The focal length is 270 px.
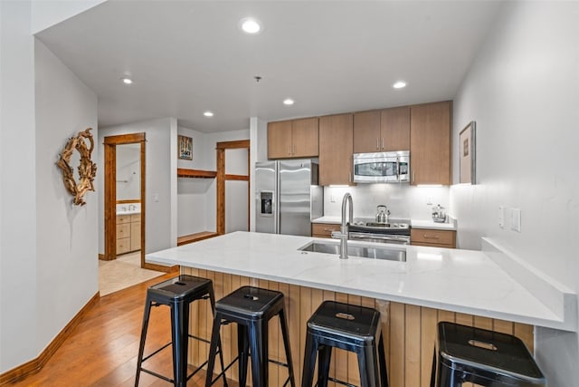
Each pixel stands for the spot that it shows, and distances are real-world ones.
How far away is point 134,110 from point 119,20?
2.34 m

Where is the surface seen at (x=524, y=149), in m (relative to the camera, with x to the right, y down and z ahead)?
(1.13, -0.21, 1.31)

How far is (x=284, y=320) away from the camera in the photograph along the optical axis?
60.4 inches

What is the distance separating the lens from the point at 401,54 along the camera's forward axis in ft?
7.43

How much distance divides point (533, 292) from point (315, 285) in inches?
35.5

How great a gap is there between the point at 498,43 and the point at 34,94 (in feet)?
10.7

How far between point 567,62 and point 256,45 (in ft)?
6.03

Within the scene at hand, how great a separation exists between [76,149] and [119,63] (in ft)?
3.03

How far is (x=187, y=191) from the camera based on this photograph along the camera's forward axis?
5.17 meters

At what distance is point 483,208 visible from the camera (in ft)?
6.50

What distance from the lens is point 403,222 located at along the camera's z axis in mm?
3762

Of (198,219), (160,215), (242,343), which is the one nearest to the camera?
(242,343)

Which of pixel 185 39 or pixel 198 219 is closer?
pixel 185 39

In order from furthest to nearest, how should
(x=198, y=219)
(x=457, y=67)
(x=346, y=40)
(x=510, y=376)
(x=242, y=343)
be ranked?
(x=198, y=219)
(x=457, y=67)
(x=346, y=40)
(x=242, y=343)
(x=510, y=376)

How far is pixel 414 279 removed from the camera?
1.34 m

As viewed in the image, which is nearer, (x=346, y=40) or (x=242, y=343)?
(x=242, y=343)

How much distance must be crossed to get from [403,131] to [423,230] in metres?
1.31

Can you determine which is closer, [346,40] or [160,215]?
[346,40]

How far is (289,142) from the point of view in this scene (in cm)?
427

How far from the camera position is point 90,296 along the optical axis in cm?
308

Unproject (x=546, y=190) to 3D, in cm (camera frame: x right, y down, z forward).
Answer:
(104, -1, 110)

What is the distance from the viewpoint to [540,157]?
1.16m

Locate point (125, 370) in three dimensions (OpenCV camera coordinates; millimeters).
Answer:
(-1218, 1308, 2023)
